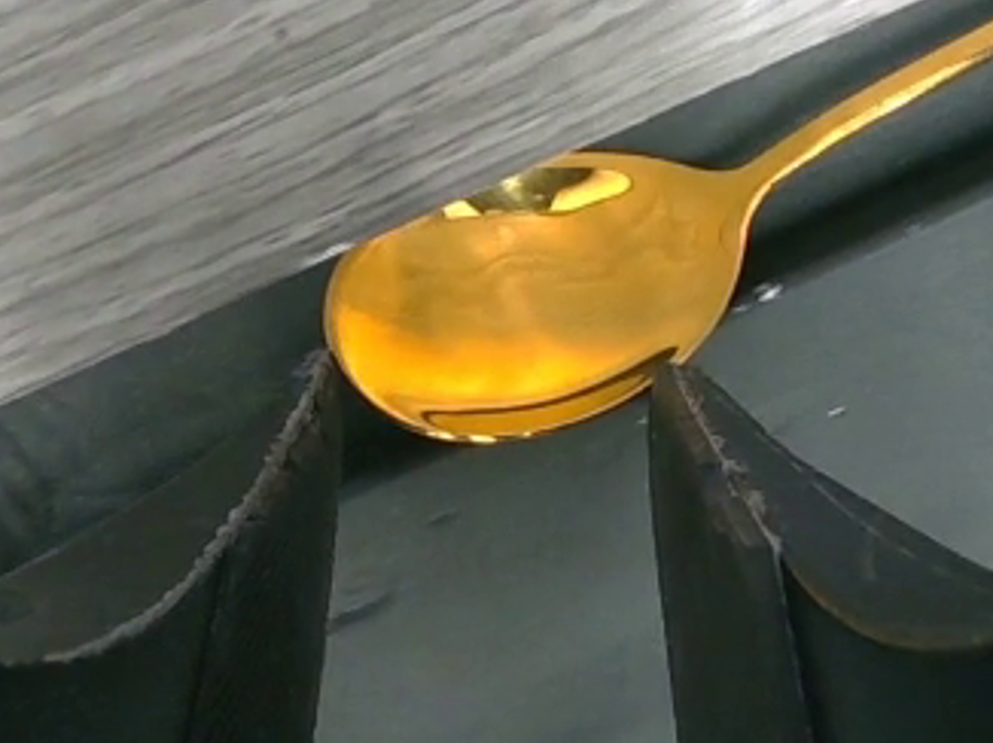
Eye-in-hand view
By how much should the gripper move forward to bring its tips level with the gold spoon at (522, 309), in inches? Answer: That'd be 0.3 in.
